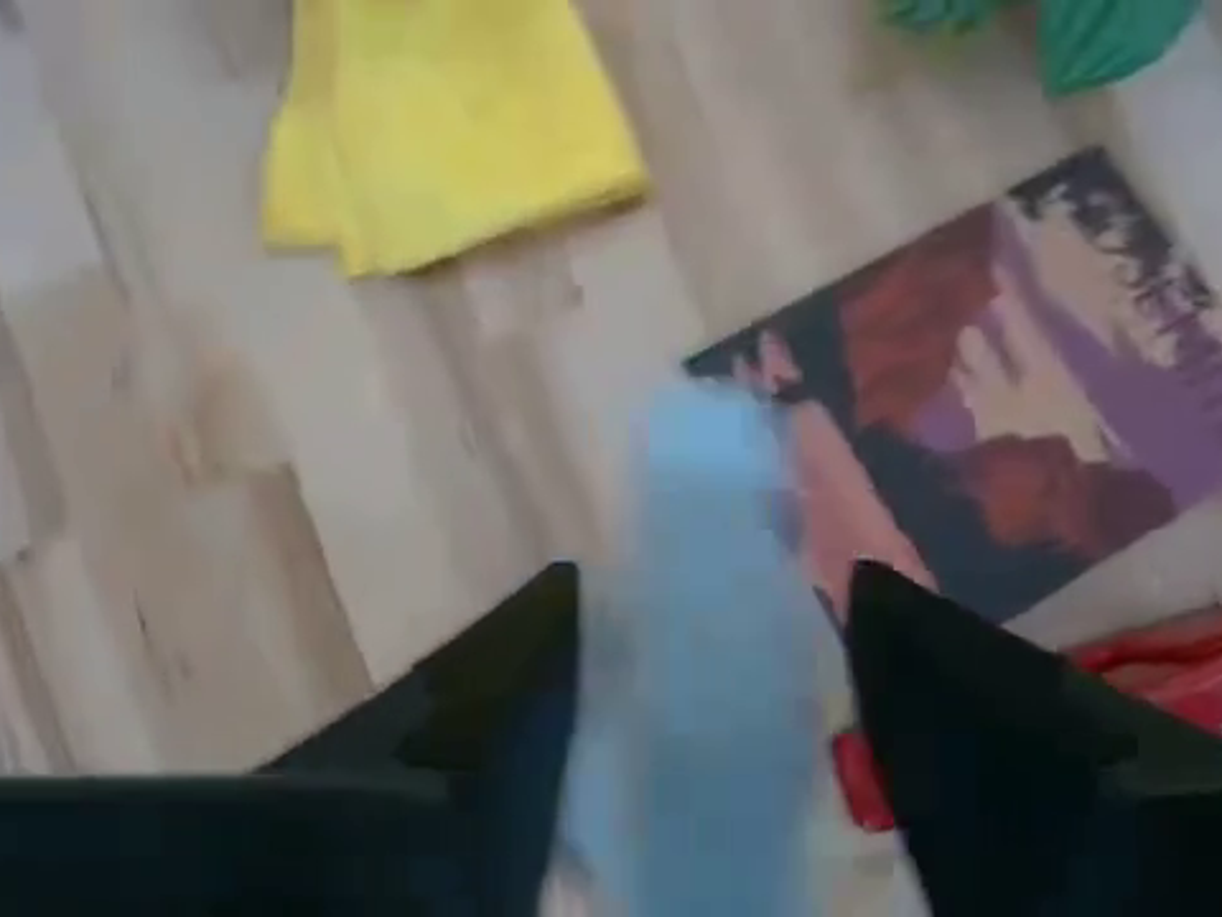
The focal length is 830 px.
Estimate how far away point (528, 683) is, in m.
0.073
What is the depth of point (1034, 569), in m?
0.346
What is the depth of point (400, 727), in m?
0.063
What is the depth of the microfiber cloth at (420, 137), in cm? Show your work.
Actual size: about 15.8 cm
Endpoints: (271, 137), (632, 137)
Apparent size = 632 - 271 = 361 px
Depth = focal length * actual size / apparent size = 830 * 15.8 / 361 = 36.3 cm
